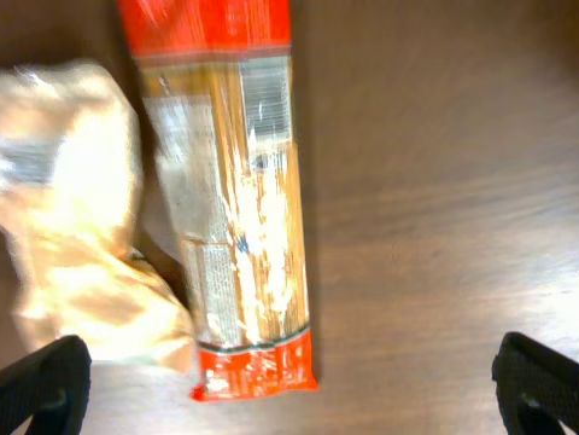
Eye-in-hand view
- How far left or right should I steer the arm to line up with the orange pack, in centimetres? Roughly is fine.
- left 5 cm
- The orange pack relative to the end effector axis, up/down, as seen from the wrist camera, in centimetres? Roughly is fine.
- up 6 cm
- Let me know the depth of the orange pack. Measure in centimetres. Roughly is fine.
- 19 cm
